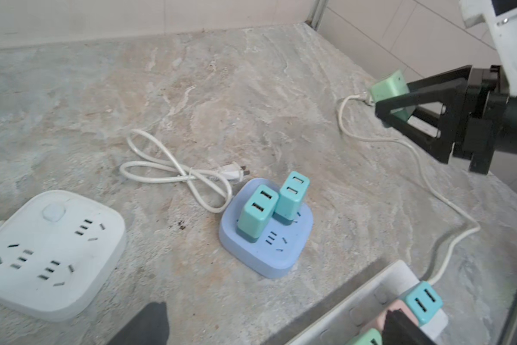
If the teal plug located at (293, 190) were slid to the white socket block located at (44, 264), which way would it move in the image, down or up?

down

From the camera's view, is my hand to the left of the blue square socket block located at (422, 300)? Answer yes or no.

yes

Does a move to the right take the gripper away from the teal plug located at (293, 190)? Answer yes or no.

no

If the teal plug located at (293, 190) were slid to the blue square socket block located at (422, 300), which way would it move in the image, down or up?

down

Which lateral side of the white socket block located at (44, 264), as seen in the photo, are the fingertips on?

right

